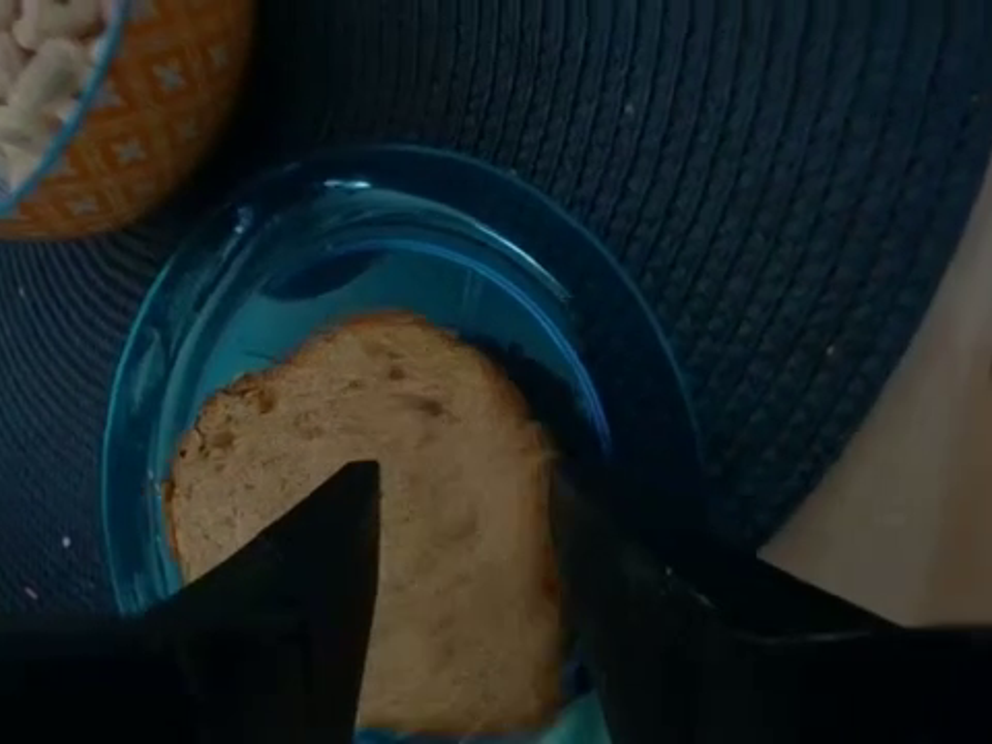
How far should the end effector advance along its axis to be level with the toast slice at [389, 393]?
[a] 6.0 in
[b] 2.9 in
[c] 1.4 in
c
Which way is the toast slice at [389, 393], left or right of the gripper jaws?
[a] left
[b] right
a
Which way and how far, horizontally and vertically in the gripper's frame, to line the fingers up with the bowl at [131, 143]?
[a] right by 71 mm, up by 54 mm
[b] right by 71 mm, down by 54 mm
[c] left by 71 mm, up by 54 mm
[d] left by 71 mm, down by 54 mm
c
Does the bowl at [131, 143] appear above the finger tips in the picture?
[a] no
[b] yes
b
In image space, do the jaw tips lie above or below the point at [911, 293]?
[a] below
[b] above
a
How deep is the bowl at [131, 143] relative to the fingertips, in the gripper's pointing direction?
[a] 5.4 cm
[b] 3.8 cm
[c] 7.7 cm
a
